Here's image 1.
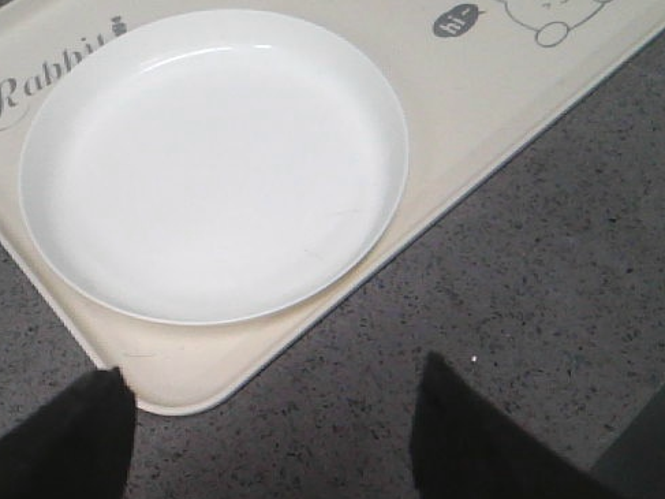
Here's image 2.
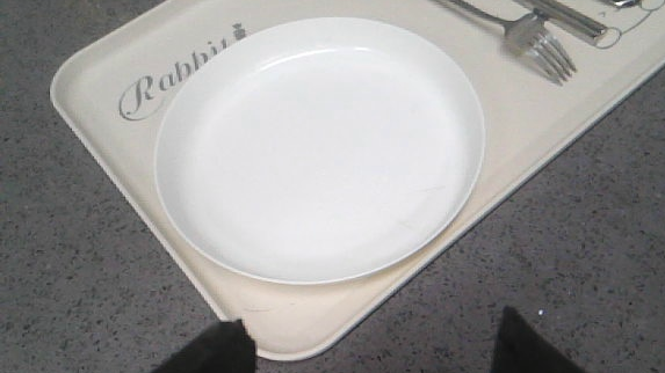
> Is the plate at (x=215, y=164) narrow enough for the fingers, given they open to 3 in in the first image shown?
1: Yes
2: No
2: No
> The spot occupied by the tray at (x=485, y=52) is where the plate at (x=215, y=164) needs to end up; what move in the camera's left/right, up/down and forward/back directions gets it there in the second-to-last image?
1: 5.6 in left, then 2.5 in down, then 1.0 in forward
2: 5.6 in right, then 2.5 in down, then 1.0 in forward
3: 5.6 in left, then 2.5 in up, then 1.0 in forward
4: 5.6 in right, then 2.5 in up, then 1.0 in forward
4: 5.6 in right, then 2.5 in up, then 1.0 in forward
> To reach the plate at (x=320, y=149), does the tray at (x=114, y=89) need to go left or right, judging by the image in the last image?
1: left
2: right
2: right
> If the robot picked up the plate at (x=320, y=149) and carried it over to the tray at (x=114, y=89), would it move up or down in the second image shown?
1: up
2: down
1: up
